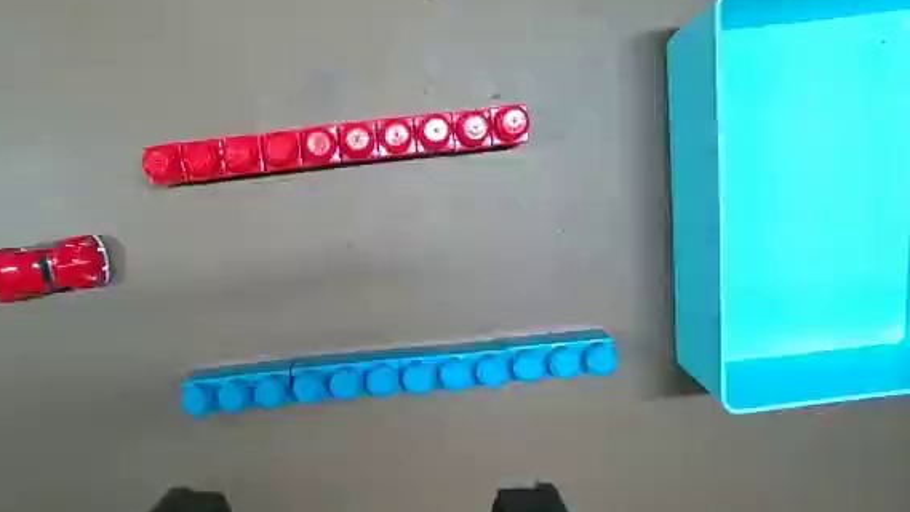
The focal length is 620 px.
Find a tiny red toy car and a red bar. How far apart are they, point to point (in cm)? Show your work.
Tiny red toy car: at (72, 263), depth ≈ 52.5 cm
Red bar: at (482, 130), depth ≈ 49.2 cm
Difference in the image plane ≈ 36.0 cm
Depth difference = 52.5 - 49.2 = 3.3 cm
Distance = sqrt(difference in the image plane^2 + depth difference^2) = sqrt(36.0^2 + 3.3^2) = 36.2 cm
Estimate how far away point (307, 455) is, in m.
0.592
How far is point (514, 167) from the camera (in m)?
0.548
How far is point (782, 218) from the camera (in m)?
0.556
